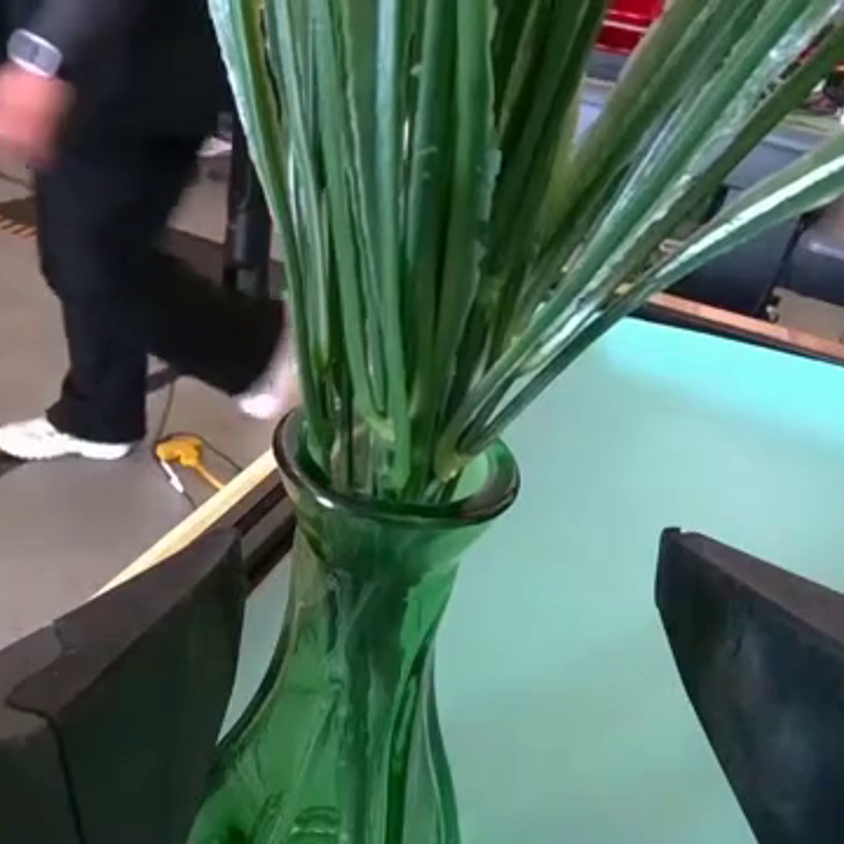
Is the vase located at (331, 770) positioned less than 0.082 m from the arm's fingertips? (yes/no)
Yes
